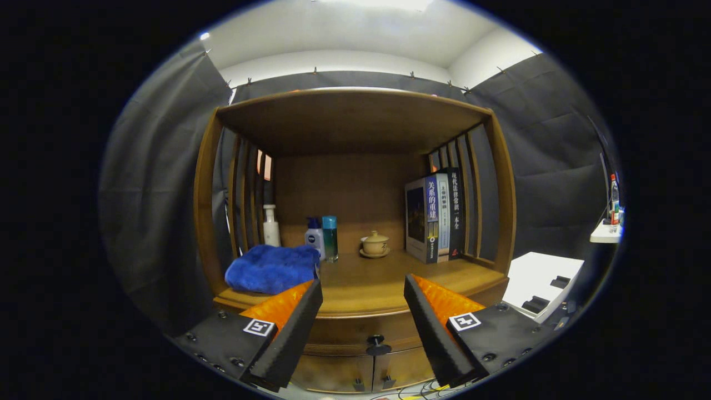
How far into the scene is the spot at pixel column 209, row 216, counting from the camera? [inches] Return JSON.
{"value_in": 9.8}
How far into the scene is the spot at pixel column 374, row 260, counting from the camera? [inches] Return JSON.
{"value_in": 19.6}
How far into the scene is the spot at pixel column 416, row 166, counting from the camera? [inches] Return JSON.
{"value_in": 24.9}
